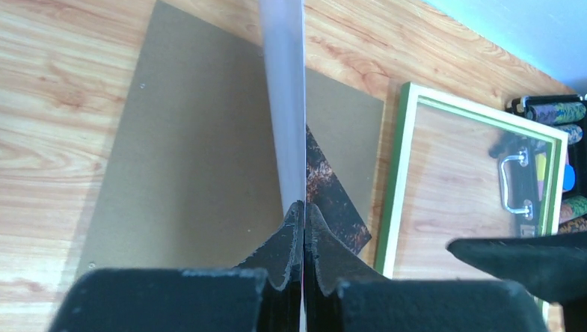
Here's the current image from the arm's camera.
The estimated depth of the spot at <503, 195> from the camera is 22.0 in.
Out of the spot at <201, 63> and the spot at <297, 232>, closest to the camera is the spot at <297, 232>.
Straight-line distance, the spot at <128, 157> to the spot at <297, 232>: 9.9 in.
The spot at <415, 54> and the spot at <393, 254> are 11.7 in apart.
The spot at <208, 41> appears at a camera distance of 13.7 in.
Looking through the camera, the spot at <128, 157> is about 11.9 in away.
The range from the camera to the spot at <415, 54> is 19.0 in.
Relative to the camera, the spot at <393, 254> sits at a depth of 16.6 in.
